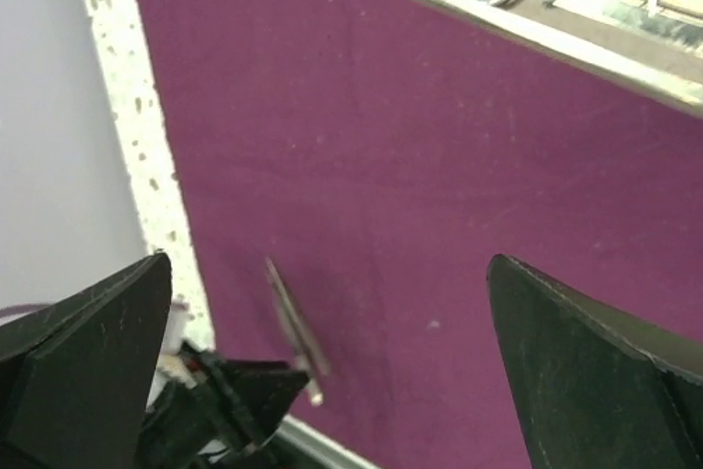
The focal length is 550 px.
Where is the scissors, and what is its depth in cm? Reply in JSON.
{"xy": [312, 361], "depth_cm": 56.3}
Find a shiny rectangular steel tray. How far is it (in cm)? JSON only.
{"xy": [698, 54], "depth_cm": 25.2}
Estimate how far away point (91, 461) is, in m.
0.10
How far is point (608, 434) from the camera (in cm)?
8.4
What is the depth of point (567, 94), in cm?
30.1
